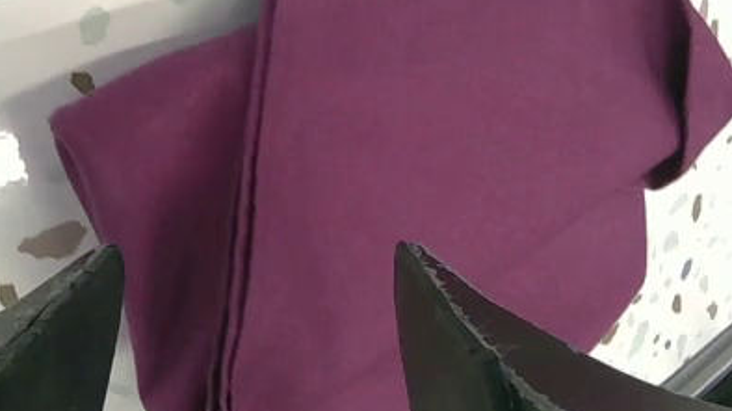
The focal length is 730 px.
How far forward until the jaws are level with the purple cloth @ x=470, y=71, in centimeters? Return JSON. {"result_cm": 10.6}
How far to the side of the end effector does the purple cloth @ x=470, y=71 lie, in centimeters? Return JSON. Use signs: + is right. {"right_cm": 6.9}
